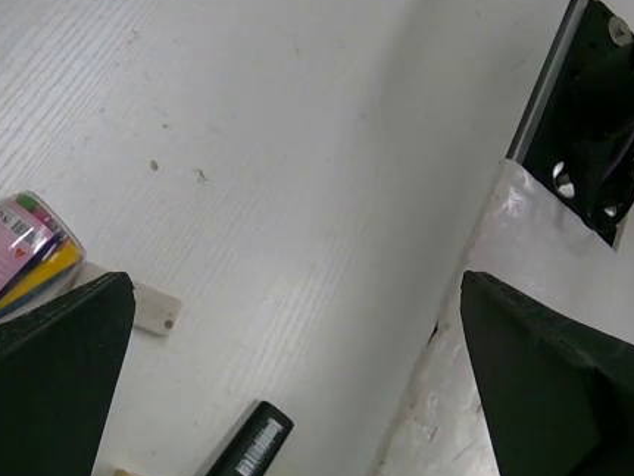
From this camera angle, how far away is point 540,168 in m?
0.446

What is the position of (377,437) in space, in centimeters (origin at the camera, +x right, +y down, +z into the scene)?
(3.7, 12.1, 35.4)

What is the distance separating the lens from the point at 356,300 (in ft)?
1.187

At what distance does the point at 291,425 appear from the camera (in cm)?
32.3

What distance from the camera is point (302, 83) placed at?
36.8 cm

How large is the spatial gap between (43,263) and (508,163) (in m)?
0.329

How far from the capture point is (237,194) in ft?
1.109

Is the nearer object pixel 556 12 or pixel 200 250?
pixel 200 250

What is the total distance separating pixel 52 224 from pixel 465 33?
334 millimetres

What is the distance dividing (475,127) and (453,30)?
77 mm

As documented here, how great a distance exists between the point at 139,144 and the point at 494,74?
0.281 meters

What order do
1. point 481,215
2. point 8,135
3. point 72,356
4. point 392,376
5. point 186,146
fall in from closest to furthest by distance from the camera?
point 72,356 → point 8,135 → point 186,146 → point 392,376 → point 481,215

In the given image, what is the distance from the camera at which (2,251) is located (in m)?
0.241

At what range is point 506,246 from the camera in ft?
1.385

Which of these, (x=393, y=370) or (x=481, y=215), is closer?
(x=393, y=370)

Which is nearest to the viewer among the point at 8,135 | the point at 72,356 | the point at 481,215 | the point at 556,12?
the point at 72,356

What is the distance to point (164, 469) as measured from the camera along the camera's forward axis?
11.74 inches

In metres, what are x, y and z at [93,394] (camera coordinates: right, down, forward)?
(-0.048, 0.034, 0.123)

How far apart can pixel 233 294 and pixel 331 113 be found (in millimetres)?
135

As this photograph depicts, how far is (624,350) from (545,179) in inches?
15.11

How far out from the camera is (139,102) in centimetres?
32.0

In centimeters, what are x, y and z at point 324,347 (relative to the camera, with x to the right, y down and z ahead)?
(0.4, 6.6, 34.7)

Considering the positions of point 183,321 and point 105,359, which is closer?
point 105,359
